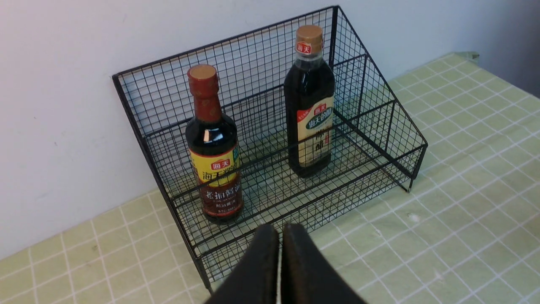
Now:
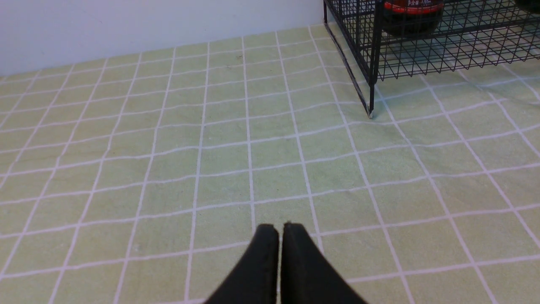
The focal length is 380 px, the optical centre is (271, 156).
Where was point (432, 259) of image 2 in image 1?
out of view
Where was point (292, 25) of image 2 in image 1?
[133, 195]
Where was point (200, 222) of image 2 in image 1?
out of view
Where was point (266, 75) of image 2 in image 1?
[124, 268]
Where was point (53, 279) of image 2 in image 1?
out of view
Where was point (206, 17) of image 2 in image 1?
[52, 217]
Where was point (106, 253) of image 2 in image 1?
out of view
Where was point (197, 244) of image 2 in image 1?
out of view
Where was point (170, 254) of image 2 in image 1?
out of view
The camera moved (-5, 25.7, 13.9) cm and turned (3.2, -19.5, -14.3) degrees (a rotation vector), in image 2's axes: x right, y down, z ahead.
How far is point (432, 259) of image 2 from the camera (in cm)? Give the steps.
In image 1: out of view, so can't triangulate
Depth by eye ≈ 25.3 cm
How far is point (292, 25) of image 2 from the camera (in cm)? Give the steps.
In image 1: (133, 195)
Lens distortion: small
Corrected for the turn = (133, 195) rotated by (-3.2, 19.5, 14.3) degrees = (259, 196)
Parallax in y = 196 - 25 = 171 px
Pixels from centre = 196 - 156 = 40 px
Depth = (focal length × move down - pixels from centre × move ahead) / parallax = (380 × 25.7 - 40 × 13.9) / 171 = (9766 - 556) / 171 = 9210 / 171 = 53.9 cm
